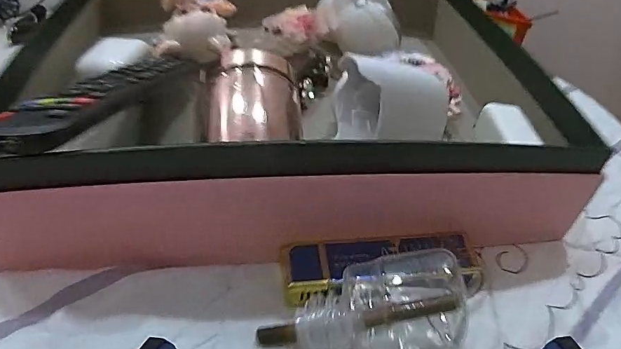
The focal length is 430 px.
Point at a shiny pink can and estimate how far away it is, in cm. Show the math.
Pixel: (255, 96)
Edges: (209, 94), (294, 94)
Span in pixels = 294 - 209 = 85 px
Actual span: about 3.4 cm
Distance from the camera = focal length * actual span / span in pixels = 430 * 3.4 / 85 = 17.2 cm
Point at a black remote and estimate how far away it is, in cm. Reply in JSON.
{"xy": [87, 99], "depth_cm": 12.9}
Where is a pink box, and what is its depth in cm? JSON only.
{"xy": [269, 211], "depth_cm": 15.0}
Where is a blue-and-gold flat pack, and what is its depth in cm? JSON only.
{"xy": [310, 263], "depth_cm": 16.1}
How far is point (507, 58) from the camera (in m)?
0.242
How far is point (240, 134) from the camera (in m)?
0.154
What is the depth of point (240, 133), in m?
0.154
